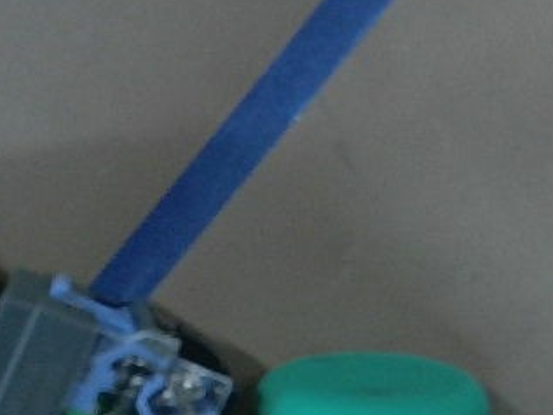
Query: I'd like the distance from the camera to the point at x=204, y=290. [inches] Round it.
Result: Looks like 6 inches.
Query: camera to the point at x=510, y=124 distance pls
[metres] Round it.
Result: Estimated at 0.16 metres.
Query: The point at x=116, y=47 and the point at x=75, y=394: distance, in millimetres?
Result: Around 63 millimetres, point to point.
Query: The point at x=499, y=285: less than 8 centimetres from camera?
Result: Nope.
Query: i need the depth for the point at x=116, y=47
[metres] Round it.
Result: It's 0.14 metres away.
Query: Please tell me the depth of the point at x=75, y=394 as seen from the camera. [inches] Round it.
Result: About 5 inches.
